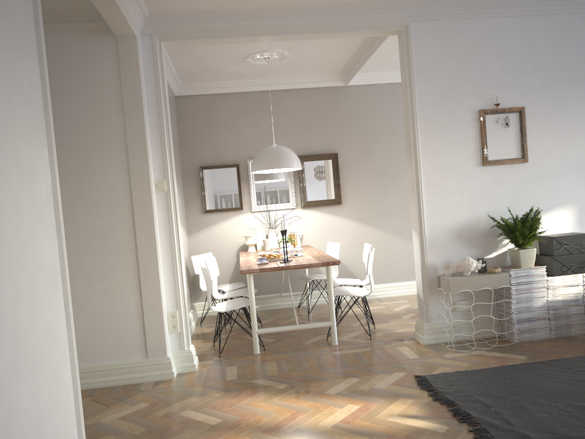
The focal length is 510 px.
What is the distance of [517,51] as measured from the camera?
168 inches

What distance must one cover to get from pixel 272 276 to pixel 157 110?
9.35ft

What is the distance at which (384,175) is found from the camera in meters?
6.35

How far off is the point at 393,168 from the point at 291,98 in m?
1.55

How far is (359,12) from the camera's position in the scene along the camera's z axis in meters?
4.06

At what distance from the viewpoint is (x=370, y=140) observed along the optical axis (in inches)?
249

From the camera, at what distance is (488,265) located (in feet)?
14.1

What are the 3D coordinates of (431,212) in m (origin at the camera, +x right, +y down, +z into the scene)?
(1.16, -0.13, 4.23)

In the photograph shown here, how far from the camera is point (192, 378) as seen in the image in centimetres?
386

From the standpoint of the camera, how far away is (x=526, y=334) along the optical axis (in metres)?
4.07

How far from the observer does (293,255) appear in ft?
16.2

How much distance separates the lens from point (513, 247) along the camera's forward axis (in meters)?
4.31

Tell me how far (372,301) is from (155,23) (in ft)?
12.9

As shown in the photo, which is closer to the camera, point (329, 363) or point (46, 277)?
point (46, 277)

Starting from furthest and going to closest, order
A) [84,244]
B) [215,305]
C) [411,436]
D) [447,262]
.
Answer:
[215,305], [447,262], [84,244], [411,436]

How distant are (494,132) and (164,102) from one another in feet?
8.94

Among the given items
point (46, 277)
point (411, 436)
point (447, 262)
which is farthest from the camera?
point (447, 262)

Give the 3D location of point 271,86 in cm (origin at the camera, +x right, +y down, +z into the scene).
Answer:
(-25, -170, 613)

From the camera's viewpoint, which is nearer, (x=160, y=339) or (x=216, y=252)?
(x=160, y=339)

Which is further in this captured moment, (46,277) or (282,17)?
(282,17)

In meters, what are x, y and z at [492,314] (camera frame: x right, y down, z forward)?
(1.70, 0.74, 4.31)

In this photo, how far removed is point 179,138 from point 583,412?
490cm

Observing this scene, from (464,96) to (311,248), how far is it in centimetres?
236
